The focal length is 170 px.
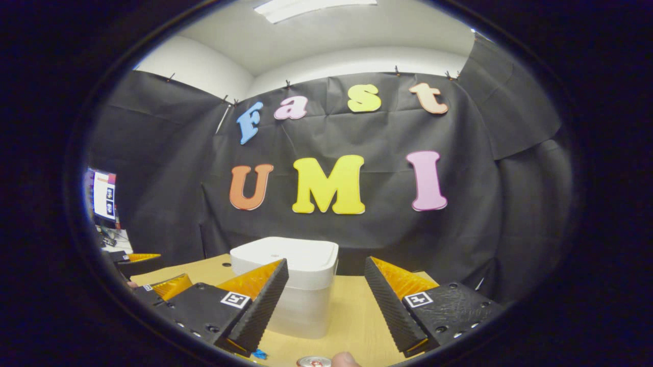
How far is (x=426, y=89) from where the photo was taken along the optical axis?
25.08 inches

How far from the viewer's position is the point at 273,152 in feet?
2.89

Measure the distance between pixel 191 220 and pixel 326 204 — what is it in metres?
1.00

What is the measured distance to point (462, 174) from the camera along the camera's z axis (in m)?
0.55

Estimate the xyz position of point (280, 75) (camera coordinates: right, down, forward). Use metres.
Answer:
(-0.547, -1.466, 1.371)

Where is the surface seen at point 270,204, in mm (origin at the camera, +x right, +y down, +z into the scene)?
(-306, 94, 817)

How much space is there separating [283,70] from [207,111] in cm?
111.5

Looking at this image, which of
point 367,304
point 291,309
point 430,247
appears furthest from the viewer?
point 430,247

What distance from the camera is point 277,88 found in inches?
42.75

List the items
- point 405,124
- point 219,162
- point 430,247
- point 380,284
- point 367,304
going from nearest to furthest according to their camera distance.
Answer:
point 380,284 → point 367,304 → point 430,247 → point 405,124 → point 219,162

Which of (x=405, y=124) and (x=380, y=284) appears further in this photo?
(x=405, y=124)

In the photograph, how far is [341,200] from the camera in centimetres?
72.2

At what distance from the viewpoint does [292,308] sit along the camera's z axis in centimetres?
21.6

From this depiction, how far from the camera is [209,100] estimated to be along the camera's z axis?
96.4 centimetres

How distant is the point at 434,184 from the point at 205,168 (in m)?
1.46

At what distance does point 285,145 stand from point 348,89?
1.840 feet

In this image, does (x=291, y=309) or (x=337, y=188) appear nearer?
(x=291, y=309)

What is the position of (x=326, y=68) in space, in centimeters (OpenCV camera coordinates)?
(-1.8, -124.5, 109.1)

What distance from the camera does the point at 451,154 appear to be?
1.870ft

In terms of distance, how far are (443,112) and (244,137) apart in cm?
123.6

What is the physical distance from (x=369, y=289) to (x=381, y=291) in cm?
58.0

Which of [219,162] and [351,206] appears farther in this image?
[219,162]

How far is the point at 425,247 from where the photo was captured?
586 mm
